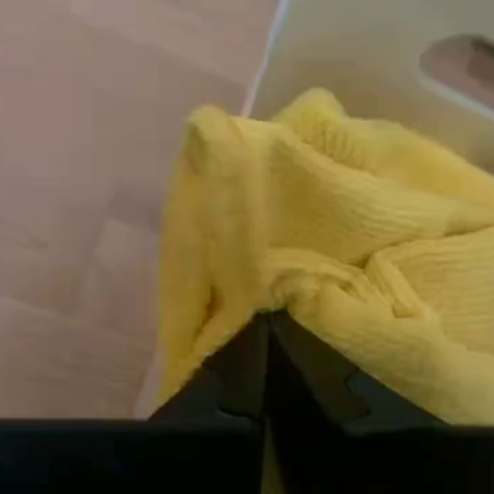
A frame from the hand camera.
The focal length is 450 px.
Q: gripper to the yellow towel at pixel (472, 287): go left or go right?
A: Right, judging by the image.
